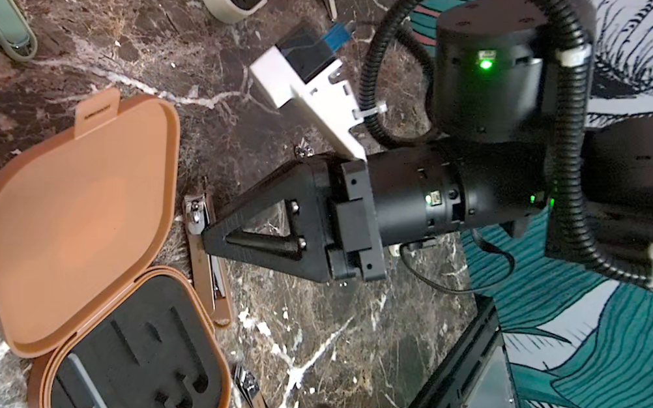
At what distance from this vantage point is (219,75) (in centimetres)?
33.8

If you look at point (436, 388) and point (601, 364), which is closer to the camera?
point (436, 388)

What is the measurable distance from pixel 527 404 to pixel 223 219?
2.331ft

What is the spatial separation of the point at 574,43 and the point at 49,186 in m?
0.24

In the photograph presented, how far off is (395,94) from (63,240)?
50.1cm

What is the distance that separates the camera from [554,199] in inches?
10.60

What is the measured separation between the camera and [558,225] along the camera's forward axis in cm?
27.4

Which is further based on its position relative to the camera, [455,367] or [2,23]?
[455,367]

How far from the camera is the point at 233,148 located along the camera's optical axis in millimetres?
343

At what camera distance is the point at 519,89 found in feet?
0.81

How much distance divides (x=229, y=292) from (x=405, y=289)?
290mm

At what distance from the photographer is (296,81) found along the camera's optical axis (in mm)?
258

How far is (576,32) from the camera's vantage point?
23.3 cm

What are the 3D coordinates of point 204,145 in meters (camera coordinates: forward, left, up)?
(0.316, 0.092, 0.041)

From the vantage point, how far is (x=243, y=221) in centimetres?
27.3

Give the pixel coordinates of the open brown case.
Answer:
(79, 234)

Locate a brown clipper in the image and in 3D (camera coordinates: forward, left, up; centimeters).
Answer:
(208, 268), at (29.6, 8.3, -4.2)

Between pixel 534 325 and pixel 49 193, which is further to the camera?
pixel 534 325

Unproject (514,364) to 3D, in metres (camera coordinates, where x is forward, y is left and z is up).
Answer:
(0.814, -0.274, -0.233)
